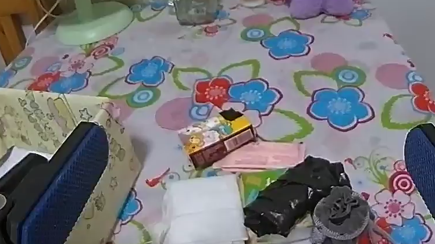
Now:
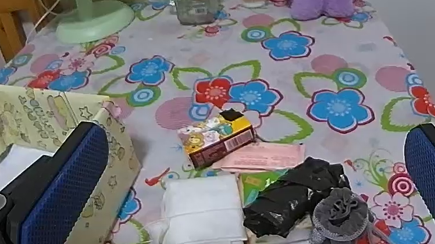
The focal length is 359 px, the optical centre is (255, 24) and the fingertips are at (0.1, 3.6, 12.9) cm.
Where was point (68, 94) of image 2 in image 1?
[68, 96]
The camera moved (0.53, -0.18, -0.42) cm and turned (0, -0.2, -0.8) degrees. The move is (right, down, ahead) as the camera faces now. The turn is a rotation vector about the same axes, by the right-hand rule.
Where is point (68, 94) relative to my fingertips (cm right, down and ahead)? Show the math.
Match in image 1: (68, 96)
Lens distortion: too large to triangulate
Estimated depth ≈ 31.0 cm
Right of the camera ≈ -18.1 cm
Down from the camera ≈ 6.9 cm
From the fingertips = (right, down, depth) - fingertips = (-18.1, 6.9, 31.0) - (0.1, 3.6, 12.9) = (-18.2, 3.3, 18.1) cm
Would the fingertips close on that exact spot? no
